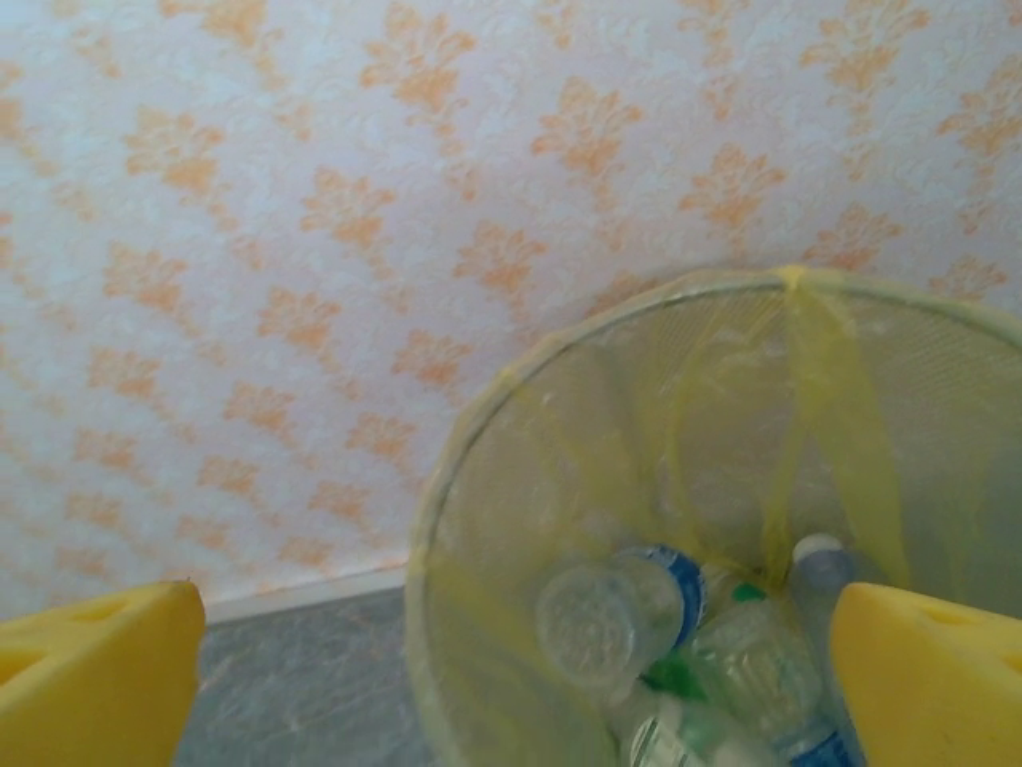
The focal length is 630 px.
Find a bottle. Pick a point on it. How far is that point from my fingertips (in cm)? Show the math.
Where the fingertips would meet: at (520, 613), depth ≈ 9.3 cm
Bottle: at (615, 614), depth ≈ 32.0 cm
Ahead = object depth − fingertip depth = 32.0 − 9.3 = 22.7 cm
Right of the fingertips ≈ 5.0 cm
Down from the fingertips ≈ 8.6 cm
Total distance = √(ahead² + right² + down²) = √(22.7² + 5.0² + 8.6²) = 24.8 cm
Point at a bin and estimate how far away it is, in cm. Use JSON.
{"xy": [732, 414], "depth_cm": 34.6}
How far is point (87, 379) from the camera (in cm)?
44.6
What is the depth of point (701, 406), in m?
0.35
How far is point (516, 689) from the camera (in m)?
0.27
